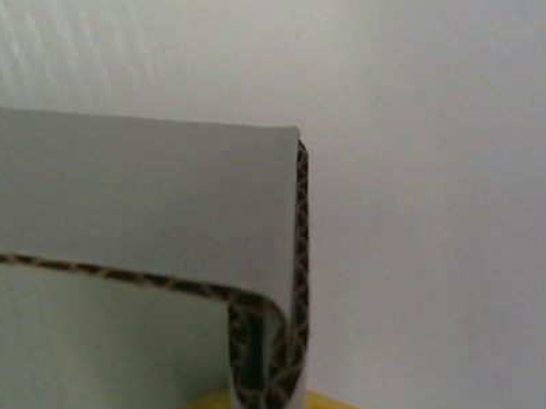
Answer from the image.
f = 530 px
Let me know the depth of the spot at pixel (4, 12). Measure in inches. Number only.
4.5
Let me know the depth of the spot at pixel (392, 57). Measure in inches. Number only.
5.6
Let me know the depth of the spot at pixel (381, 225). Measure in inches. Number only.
5.9
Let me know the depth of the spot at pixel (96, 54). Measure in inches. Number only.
4.8
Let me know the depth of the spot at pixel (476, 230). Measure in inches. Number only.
6.3
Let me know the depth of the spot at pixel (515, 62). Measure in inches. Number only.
6.1
